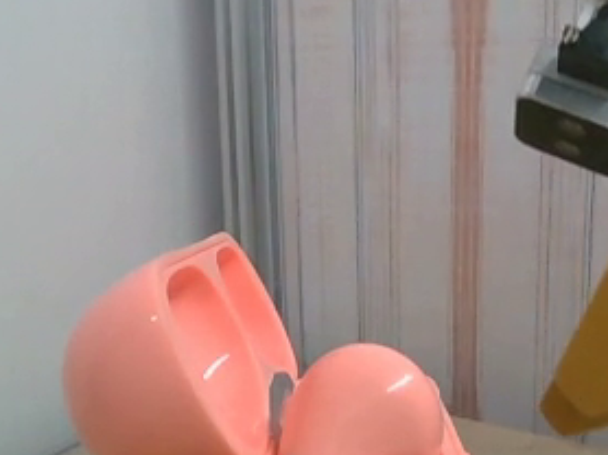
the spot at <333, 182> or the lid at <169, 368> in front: the lid at <169, 368>
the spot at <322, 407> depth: 3.0 inches
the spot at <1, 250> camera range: 30.1 inches
